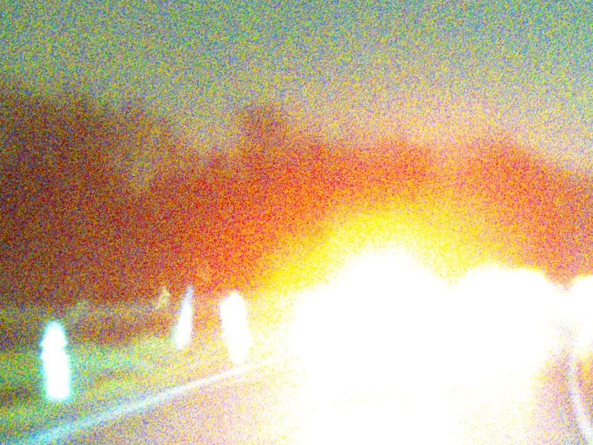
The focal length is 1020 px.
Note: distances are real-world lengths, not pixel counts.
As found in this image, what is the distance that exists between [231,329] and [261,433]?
9527 mm

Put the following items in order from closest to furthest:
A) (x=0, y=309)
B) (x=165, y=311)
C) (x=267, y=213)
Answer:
1. (x=0, y=309)
2. (x=165, y=311)
3. (x=267, y=213)

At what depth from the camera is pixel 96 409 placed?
1186 cm

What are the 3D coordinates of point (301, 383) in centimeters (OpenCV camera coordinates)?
(6, 177, 1169)

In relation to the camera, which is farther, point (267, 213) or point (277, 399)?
point (267, 213)

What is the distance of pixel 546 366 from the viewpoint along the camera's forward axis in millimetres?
16324

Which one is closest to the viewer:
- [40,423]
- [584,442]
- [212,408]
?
[584,442]

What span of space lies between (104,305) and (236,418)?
2090cm

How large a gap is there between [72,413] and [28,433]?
1436 mm

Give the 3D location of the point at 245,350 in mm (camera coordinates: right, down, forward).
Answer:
(-959, 2308, 19350)

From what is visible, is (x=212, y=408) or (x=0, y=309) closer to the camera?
(x=212, y=408)

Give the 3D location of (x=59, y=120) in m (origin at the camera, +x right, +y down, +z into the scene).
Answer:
(-13.94, -5.69, 62.75)

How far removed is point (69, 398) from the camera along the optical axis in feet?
41.5

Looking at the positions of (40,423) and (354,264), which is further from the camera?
(354,264)

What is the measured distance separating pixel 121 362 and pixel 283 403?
22.6ft

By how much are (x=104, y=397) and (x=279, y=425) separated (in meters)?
3.14

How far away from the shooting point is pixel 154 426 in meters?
10.4

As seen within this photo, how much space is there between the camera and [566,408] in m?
11.4

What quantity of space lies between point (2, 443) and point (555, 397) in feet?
21.1

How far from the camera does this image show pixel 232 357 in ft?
58.9

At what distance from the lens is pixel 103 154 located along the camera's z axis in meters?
61.6

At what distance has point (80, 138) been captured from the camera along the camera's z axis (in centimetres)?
6330

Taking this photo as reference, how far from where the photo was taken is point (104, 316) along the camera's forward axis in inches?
1240
